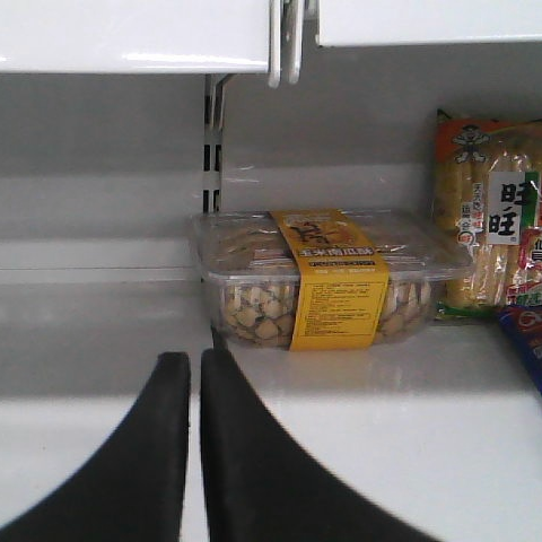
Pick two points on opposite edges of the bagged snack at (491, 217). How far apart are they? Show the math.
True size ≈ 18.7 cm
Edge pixels: (489, 314), (495, 121)
Apparent size = √((495 - 489)² + (314 - 121)²) = 193 px
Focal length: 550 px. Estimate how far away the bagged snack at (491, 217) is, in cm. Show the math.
Depth = focal length · true size / apparent size = 550 · 18.7 / 193 = 53.3 cm
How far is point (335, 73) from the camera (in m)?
0.544
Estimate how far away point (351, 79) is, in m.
0.547
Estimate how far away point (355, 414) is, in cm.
42.8
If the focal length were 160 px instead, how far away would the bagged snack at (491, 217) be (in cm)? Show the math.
Depth = focal length · true size / apparent size = 160 · 18.7 / 193 = 15.5 cm
